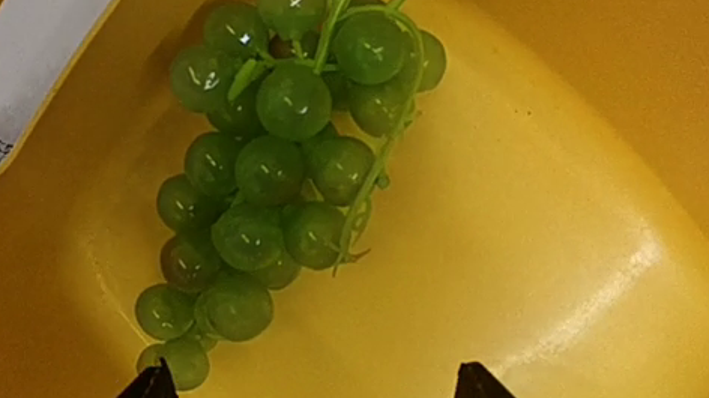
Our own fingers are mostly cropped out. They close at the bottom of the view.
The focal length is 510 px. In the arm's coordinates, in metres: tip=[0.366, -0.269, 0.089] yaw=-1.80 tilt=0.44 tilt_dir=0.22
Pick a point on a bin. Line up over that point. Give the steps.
Bin: pixel (574, 238)
Where the gripper would land: (358, 279)
Offset right in the picture ≈ 0.073 m
Offset up in the picture ≈ 0.014 m
Picture right, in the arm's axes = (cos(yaw), sin(yaw)) = (cos(-1.80), sin(-1.80)) = (-0.227, -0.974)
Picture up, in the arm's axes = (-sin(yaw), cos(yaw)) = (0.974, -0.227)
Move = offset right × picture right + offset up × picture up = 0.073 × (-0.227, -0.974) + 0.014 × (0.974, -0.227) = (-0.003, -0.074) m
Goal = tip + move = (0.366, -0.269) + (-0.003, -0.074) = (0.363, -0.343) m
Distance to move = √((-0.003)² + (-0.074)²) = 0.074 m
Lined up before the move (within 0.02 m)? 0.074 ≥ 0.02, so no
